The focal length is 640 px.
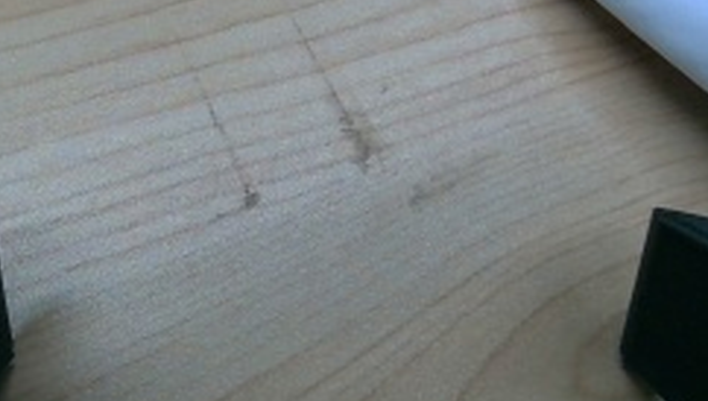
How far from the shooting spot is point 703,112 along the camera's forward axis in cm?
12.5

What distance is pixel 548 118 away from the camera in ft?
0.394

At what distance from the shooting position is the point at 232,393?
3.58 inches

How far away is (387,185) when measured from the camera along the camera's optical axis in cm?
11.0

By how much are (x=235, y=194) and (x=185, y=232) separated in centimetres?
1.1

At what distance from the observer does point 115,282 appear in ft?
0.314

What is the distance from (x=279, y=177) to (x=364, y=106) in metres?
0.021

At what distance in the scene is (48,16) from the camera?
117mm

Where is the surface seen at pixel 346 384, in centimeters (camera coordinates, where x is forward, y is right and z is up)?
(9.4, -0.1, -2.7)

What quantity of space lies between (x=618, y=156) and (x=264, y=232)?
6.3cm

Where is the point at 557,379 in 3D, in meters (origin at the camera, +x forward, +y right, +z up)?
(0.099, 0.030, -0.027)

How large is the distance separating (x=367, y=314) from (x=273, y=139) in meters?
0.035

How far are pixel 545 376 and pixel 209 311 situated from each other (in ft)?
0.169

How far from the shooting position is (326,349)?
0.096 m

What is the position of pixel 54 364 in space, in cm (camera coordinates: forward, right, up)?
(8.9, -4.5, -2.5)

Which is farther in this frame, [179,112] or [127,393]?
[179,112]

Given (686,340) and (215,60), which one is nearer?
(686,340)

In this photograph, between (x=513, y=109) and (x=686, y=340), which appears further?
(x=513, y=109)

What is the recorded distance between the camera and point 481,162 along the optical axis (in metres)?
0.114

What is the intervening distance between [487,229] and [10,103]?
8.6cm

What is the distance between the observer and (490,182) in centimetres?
11.2
